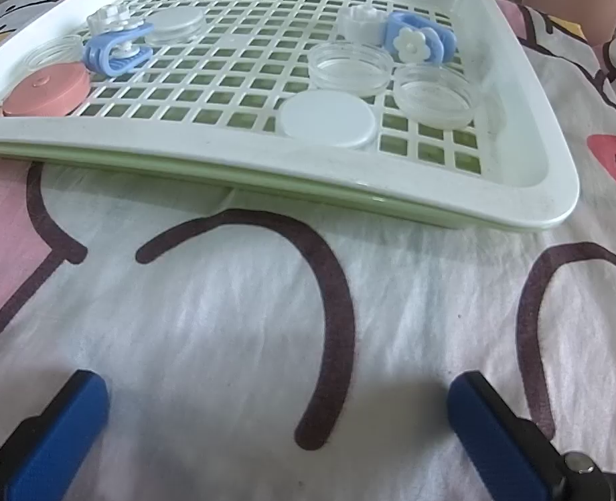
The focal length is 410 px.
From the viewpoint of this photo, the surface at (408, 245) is 136 mm away.
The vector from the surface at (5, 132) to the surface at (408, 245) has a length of 156 mm.
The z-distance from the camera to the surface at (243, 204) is 143 mm.
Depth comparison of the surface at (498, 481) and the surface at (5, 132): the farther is the surface at (5, 132).
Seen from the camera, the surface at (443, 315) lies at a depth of 122 mm.
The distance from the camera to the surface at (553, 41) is 227 mm.
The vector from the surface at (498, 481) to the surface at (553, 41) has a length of 283 mm.
